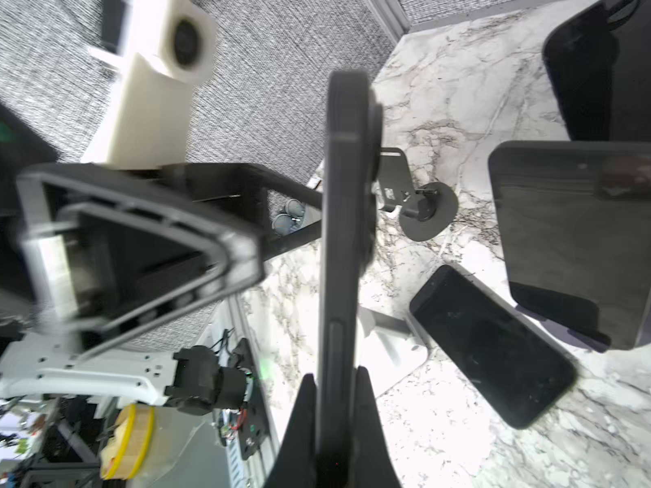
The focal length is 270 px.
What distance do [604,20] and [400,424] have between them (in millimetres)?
349

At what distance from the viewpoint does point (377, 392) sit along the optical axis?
34.1cm

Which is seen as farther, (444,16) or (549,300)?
(444,16)

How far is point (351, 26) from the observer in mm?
630

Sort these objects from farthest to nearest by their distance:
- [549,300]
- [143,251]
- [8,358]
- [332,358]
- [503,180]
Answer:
[8,358], [549,300], [503,180], [143,251], [332,358]

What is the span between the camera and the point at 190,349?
44.4 centimetres

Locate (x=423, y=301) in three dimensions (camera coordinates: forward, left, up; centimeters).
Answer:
(33.3, -11.7, -6.3)

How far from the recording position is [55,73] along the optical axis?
456 millimetres

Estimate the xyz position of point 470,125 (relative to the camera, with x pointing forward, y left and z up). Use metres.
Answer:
(0.391, -0.207, 0.160)

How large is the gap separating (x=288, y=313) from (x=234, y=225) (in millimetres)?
463

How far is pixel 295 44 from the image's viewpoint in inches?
23.50

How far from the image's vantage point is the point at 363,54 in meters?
0.67

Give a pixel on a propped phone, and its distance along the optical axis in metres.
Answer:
(581, 244), 0.152 metres

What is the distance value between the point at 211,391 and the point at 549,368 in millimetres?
440

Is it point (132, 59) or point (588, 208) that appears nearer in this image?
point (132, 59)

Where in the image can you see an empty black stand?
(424, 207)

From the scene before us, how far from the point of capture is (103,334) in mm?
99

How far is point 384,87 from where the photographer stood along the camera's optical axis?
589 millimetres

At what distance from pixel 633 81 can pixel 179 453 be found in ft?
2.79

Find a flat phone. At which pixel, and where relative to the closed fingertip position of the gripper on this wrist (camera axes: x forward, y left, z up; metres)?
(491, 346), offset (0.175, -0.163, -0.045)
